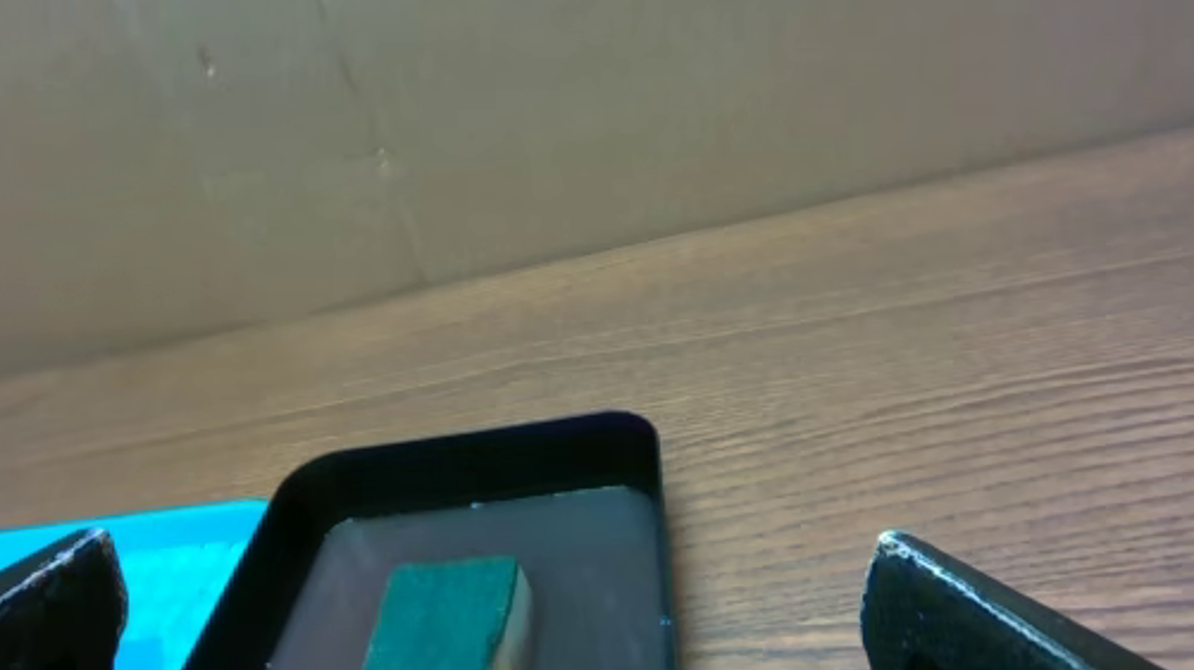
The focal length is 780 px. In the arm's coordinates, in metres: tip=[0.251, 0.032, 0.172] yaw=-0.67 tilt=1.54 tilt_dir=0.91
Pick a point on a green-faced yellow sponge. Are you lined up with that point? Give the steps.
Green-faced yellow sponge: at (444, 664)
Going straight down, the gripper lands: below the image
Error right in the image: about -0.060 m
Error up in the image: about 0.113 m
Image right, in the arm's axes = (cos(yaw), sin(yaw)) = (cos(-0.67), sin(-0.67)) = (0.784, -0.621)
Image up, in the arm's axes = (-sin(yaw), cos(yaw)) = (0.621, 0.784)
Move = error right * image right + error up * image up = -0.060 * (0.784, -0.621) + 0.113 * (0.621, 0.784) = (0.023, 0.126) m
New position = tip + move = (0.251, 0.032) + (0.023, 0.126) = (0.274, 0.158) m
Length of the move = sqrt(0.023^2 + 0.126^2) = 0.128 m
Lined up (within 0.02 m)? 0.128 >= 0.02, so no
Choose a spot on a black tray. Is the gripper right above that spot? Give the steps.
Black tray: at (587, 542)
Going straight down, the gripper lands: below the image
Error right in the image: about -0.008 m
Error up in the image: about 0.191 m
Image right, in the arm's axes = (cos(yaw), sin(yaw)) = (cos(-0.67), sin(-0.67)) = (0.784, -0.621)
Image up, in the arm's axes = (-sin(yaw), cos(yaw)) = (0.621, 0.784)
Move = error right * image right + error up * image up = -0.008 * (0.784, -0.621) + 0.191 * (0.621, 0.784) = (0.112, 0.155) m
New position = tip + move = (0.251, 0.032) + (0.112, 0.155) = (0.363, 0.187) m
Length of the move = sqrt(0.112^2 + 0.155^2) = 0.191 m
Lined up (within 0.02 m)? 0.191 >= 0.02, so no
